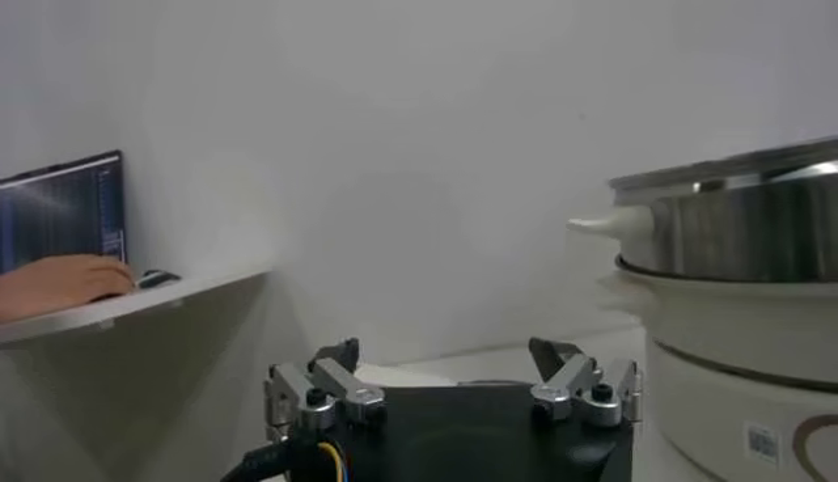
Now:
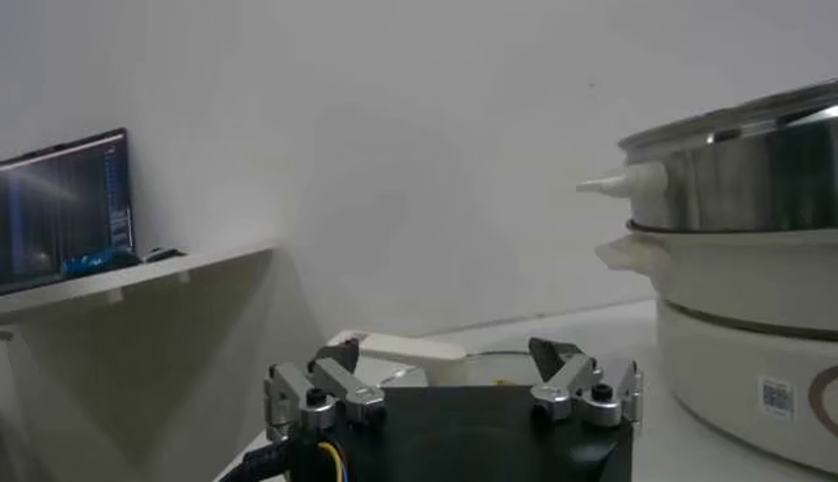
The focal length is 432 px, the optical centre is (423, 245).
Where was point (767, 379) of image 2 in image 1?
[753, 425]
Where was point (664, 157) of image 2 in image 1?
[651, 202]
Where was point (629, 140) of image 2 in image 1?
[618, 182]
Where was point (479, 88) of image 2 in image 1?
[473, 116]
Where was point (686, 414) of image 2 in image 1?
[676, 452]
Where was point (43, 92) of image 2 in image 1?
[39, 113]
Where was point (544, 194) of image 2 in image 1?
[536, 221]
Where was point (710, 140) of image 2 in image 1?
[696, 189]
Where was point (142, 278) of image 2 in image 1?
[134, 308]
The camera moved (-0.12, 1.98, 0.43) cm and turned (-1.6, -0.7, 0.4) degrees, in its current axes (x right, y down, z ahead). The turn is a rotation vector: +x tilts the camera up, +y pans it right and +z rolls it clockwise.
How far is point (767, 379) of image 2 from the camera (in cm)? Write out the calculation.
Same point in image 1: (753, 425)
Lens distortion: small
Corrected for the turn = (753, 425) rotated by (1.6, 0.7, -0.4) degrees = (759, 410)
Disparity in y = 410 − 379 = 31 px
Pixels from centre = 410 − 245 = 165 px
Depth = (focal length × move down − pixels from centre × move ahead) ÷ disparity = (432 × 1.98 − 165 × 0.43) ÷ 31 = (855.36 − 70.95) ÷ 31 = 784.41 ÷ 31 = 25.3 cm
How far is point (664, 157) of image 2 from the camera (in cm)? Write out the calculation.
Same point in image 1: (651, 202)
Lens distortion: small
Corrected for the turn = (651, 202) rotated by (1.6, 0.7, -0.4) degrees = (658, 188)
Disparity in y = 188 − 157 = 31 px
Pixels from centre = 188 − 245 = -57 px
Depth = (focal length × move down − pixels from centre × move ahead) ÷ disparity = (432 × 1.98 − (-57) × 0.43) ÷ 31 = (855.36 − (-24.51)) ÷ 31 = 879.87 ÷ 31 = 28.4 cm
